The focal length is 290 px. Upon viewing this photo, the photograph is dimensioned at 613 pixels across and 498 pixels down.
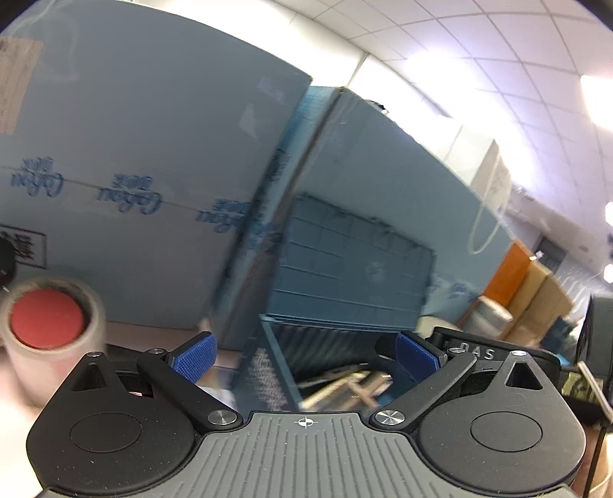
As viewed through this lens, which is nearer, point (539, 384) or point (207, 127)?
point (539, 384)

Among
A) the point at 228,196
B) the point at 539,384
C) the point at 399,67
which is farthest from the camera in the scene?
the point at 399,67

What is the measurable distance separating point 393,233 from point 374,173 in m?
0.070

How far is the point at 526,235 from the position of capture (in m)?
4.903

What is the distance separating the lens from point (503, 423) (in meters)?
0.049

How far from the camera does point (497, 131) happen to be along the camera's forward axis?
3.265m

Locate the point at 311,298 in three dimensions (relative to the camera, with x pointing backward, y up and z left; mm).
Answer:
(-237, -28, -4)

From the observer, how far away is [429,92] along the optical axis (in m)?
3.545

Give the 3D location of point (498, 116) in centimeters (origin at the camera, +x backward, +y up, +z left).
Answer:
(-282.6, 199.2, -258.6)

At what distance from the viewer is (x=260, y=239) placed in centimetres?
23.4

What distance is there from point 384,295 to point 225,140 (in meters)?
0.209

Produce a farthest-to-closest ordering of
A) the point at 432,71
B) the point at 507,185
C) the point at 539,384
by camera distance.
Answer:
1. the point at 432,71
2. the point at 507,185
3. the point at 539,384

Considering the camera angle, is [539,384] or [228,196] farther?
[228,196]

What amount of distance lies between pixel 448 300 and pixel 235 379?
0.354 meters

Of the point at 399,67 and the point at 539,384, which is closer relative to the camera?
the point at 539,384

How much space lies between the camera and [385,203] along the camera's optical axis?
0.262 m

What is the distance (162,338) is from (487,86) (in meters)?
3.691

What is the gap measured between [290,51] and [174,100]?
12.846 feet

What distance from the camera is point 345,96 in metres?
0.190

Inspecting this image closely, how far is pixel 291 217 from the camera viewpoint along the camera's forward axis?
21.6cm

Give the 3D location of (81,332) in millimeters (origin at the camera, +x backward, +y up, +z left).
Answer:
(-155, -49, 163)

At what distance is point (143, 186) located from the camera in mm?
188

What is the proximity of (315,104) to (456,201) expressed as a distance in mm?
209
